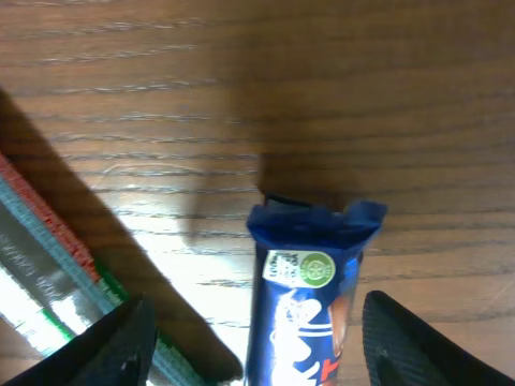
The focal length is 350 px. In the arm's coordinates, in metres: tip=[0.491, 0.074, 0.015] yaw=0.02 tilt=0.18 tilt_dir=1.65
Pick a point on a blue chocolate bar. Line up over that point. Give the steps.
Blue chocolate bar: at (302, 311)
Spot straight below the gripper: (254, 299)
Error right in the image: about 0.014 m
Error up in the image: about -0.001 m
Image right, in the arm's axes = (cos(yaw), sin(yaw)) = (cos(0.02), sin(0.02)) = (1.000, 0.020)
Image up, in the arm's axes = (-sin(yaw), cos(yaw)) = (-0.020, 1.000)
Move = error right * image right + error up * image up = 0.014 * (1.000, 0.020) + (-0.001) * (-0.020, 1.000) = (0.014, -0.001) m
New position = tip + move = (0.491, 0.074) + (0.014, -0.001) = (0.505, 0.073) m
Distance to move = sqrt(0.014^2 + (-0.001)^2) = 0.014 m
Lined up before the move (within 0.02 m)? 0.014 < 0.02, so yes
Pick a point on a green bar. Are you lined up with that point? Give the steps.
Green bar: at (1, 247)
Spot straight below the gripper: (254, 299)
Error right in the image: about -0.072 m
Error up in the image: about 0.018 m
Image right, in the arm's axes = (cos(yaw), sin(yaw)) = (cos(0.02), sin(0.02)) = (1.000, 0.020)
Image up, in the arm's axes = (-sin(yaw), cos(yaw)) = (-0.020, 1.000)
Move = error right * image right + error up * image up = -0.072 * (1.000, 0.020) + 0.018 * (-0.020, 1.000) = (-0.072, 0.017) m
New position = tip + move = (0.491, 0.074) + (-0.072, 0.017) = (0.419, 0.091) m
Distance to move = sqrt((-0.072)^2 + 0.017^2) = 0.074 m
Lined up (within 0.02 m)? 0.074 >= 0.02, so no
